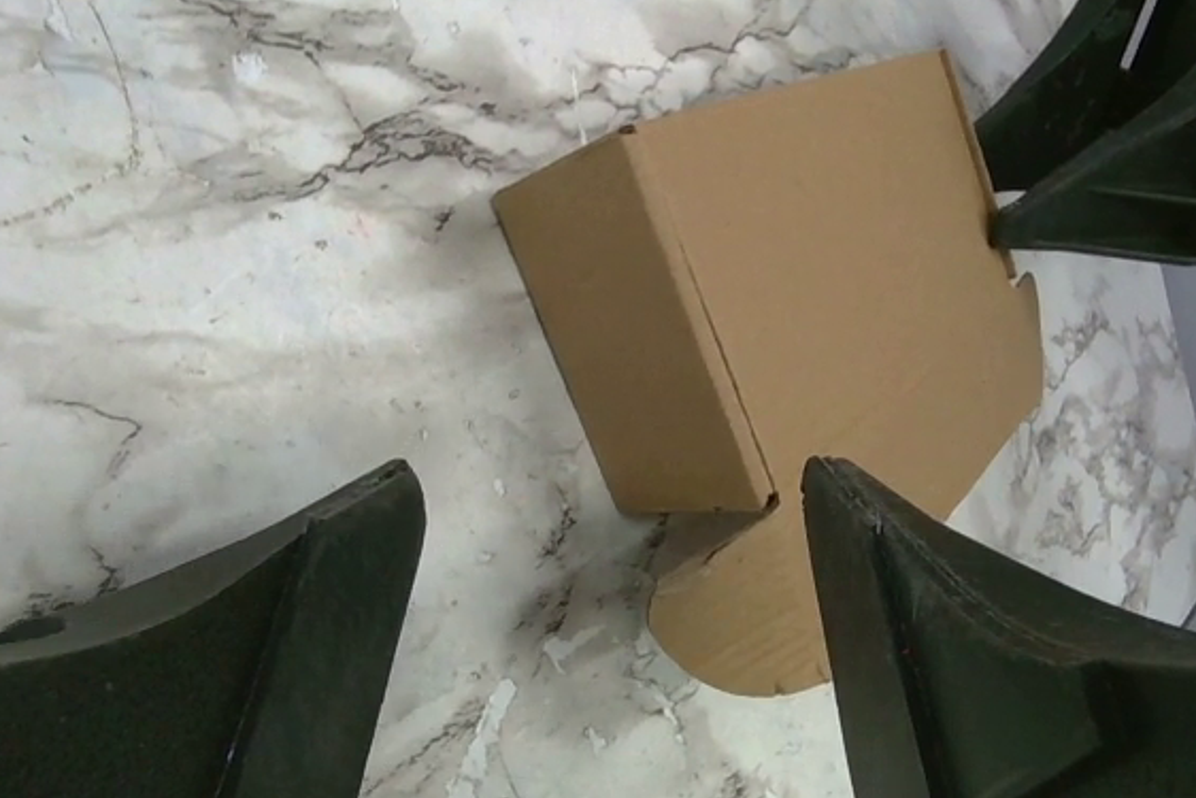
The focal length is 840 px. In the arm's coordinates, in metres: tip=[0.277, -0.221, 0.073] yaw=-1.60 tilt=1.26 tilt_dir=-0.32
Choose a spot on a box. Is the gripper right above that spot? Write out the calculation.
Box: at (769, 288)
Going straight down, the gripper lands at: (441, 508)
Offset right in the image ≈ 0.054 m
Offset up in the image ≈ 0.053 m
Image right, in the arm's axes = (cos(yaw), sin(yaw)) = (cos(-1.60), sin(-1.60)) = (-0.029, -1.000)
Image up, in the arm's axes = (-sin(yaw), cos(yaw)) = (1.000, -0.029)
Move = offset right × image right + offset up × image up = 0.054 × (-0.029, -1.000) + 0.053 × (1.000, -0.029) = (0.051, -0.056) m
New position = tip + move = (0.277, -0.221) + (0.051, -0.056) = (0.328, -0.277) m
Distance to move = √(0.051² + (-0.056)²) = 0.076 m
Lined up (within 0.02 m)? 0.076 ≥ 0.02, so no
